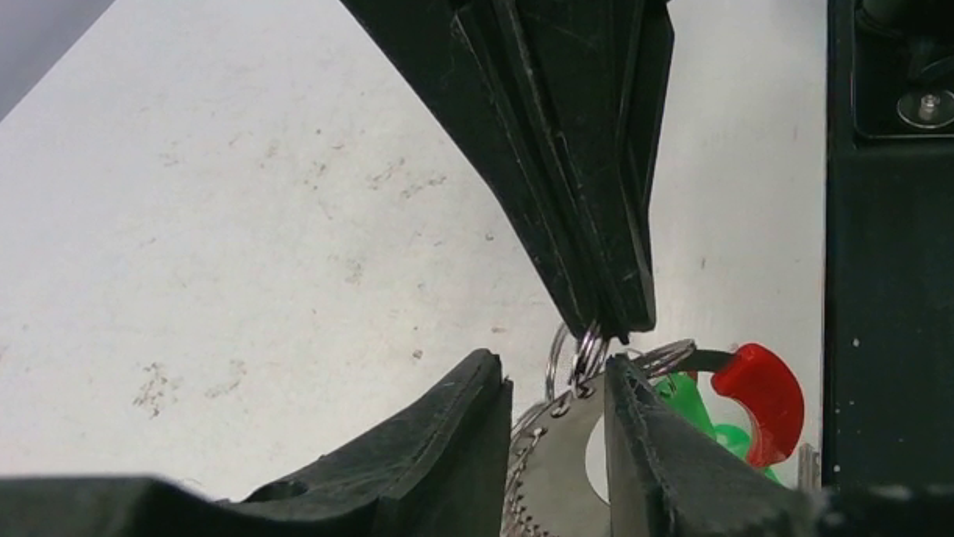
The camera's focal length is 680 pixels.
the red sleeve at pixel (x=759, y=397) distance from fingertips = 7.0 cm.
